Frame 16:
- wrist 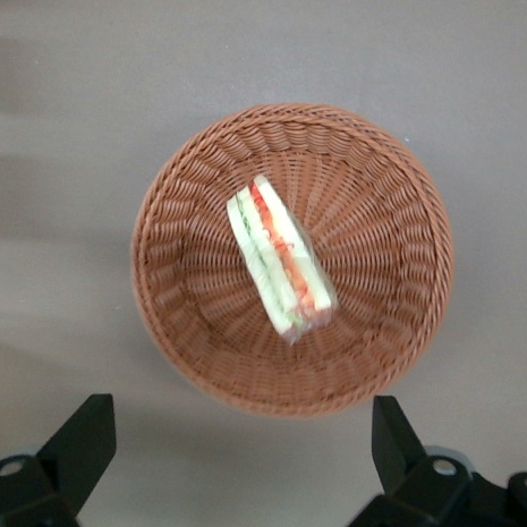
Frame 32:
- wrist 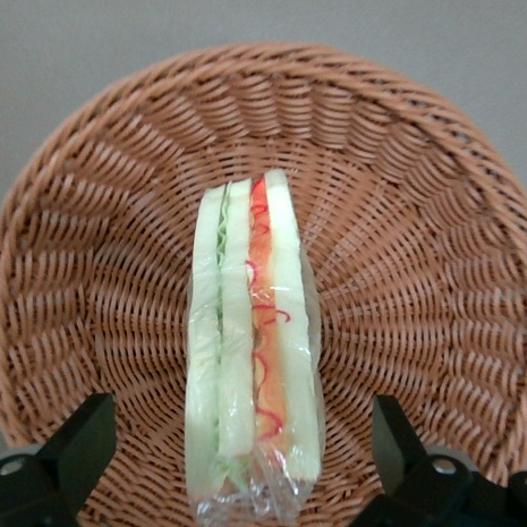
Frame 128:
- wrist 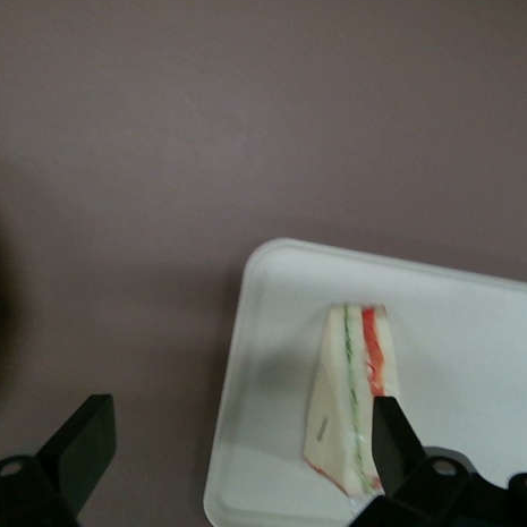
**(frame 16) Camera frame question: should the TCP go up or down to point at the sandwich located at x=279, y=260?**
Up.

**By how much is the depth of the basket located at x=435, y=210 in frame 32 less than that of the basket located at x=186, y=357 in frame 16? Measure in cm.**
18.7 cm.

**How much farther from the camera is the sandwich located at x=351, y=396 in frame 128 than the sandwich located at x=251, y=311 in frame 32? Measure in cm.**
15.0 cm.

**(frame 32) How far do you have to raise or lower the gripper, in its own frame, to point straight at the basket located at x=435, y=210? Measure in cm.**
Up 6.6 cm.

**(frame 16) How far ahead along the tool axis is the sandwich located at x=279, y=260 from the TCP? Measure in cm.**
19.5 cm.

